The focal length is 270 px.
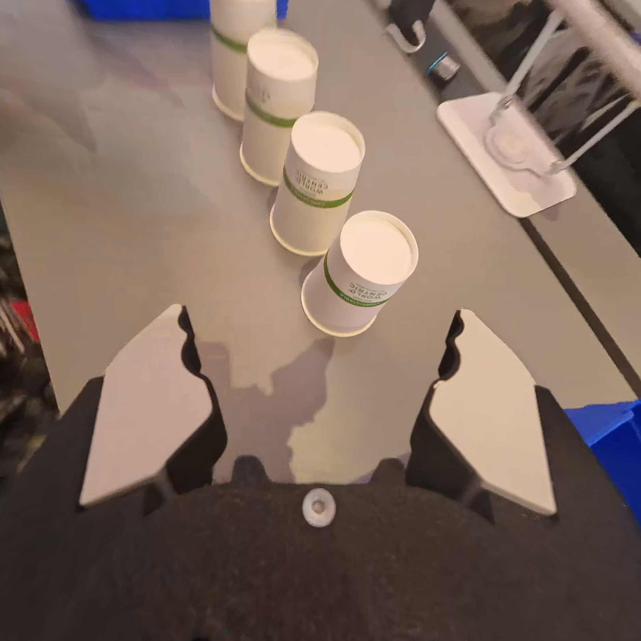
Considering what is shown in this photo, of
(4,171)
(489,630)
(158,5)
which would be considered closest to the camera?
(489,630)

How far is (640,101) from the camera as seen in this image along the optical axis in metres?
0.28

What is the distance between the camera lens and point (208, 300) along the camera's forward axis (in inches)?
10.90

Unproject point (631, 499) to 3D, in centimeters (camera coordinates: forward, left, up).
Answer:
(26.0, -29.4, -16.9)

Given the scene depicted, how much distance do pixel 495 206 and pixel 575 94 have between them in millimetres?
1495

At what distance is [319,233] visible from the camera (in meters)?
0.28

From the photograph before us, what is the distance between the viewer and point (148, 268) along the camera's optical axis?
274 mm

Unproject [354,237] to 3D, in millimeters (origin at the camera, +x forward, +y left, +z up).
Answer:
(203, -25, 62)

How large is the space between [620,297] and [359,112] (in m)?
0.46

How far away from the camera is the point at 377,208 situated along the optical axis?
0.35 meters

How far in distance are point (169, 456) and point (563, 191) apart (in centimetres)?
60.7

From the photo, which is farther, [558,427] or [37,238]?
[37,238]

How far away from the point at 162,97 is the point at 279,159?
0.595 ft

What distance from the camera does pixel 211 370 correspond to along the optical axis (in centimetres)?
25.9

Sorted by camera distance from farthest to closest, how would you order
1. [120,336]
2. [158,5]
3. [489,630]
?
1. [158,5]
2. [120,336]
3. [489,630]

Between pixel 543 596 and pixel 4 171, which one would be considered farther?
pixel 4 171

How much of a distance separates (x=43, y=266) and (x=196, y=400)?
297mm

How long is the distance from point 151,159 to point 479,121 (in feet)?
1.60

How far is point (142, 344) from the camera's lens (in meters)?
0.09

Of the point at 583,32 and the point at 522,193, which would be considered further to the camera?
the point at 522,193

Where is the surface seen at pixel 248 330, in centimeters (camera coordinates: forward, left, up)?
(27.6, 7.3, -1.0)

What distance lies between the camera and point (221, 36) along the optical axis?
0.28 m

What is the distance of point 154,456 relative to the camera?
6.1 cm
